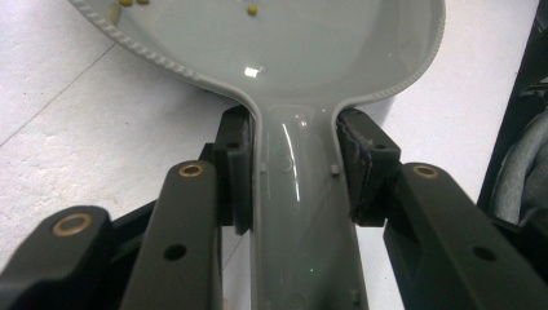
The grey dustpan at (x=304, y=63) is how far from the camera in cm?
13.6 centimetres
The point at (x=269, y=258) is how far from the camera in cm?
8.0 centimetres
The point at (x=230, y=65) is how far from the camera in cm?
12.4 centimetres
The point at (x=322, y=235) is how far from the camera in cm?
8.3 centimetres
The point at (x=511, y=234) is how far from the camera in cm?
7.0 centimetres
